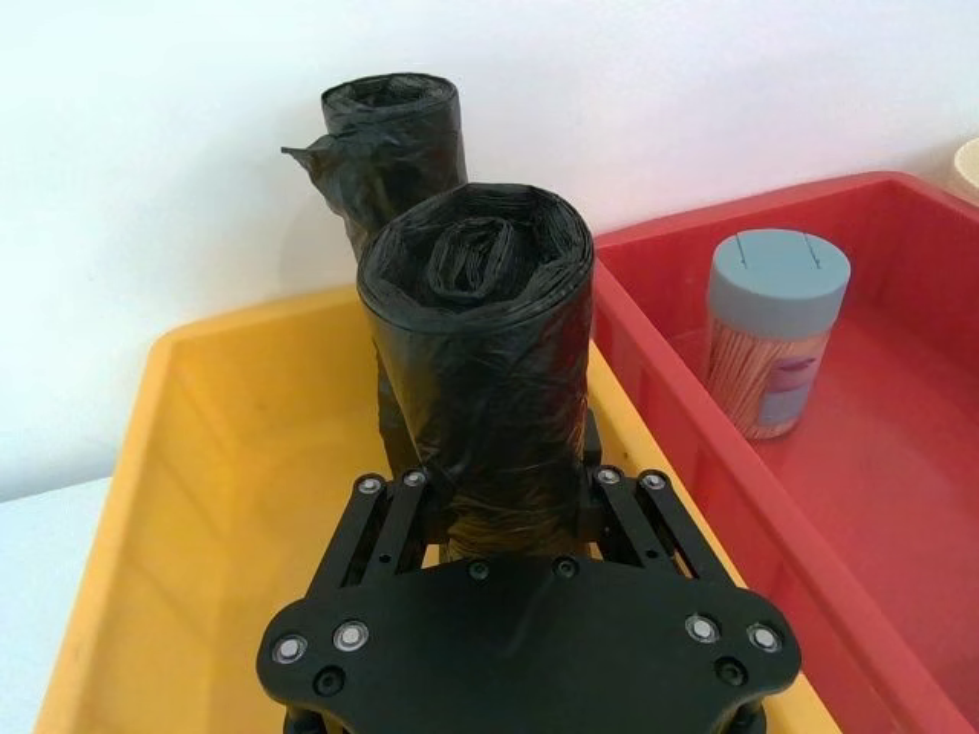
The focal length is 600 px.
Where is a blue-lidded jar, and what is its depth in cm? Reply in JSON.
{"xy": [773, 360], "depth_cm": 23.6}
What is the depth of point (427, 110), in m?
0.17
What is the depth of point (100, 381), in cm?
28.3
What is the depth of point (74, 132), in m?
0.21
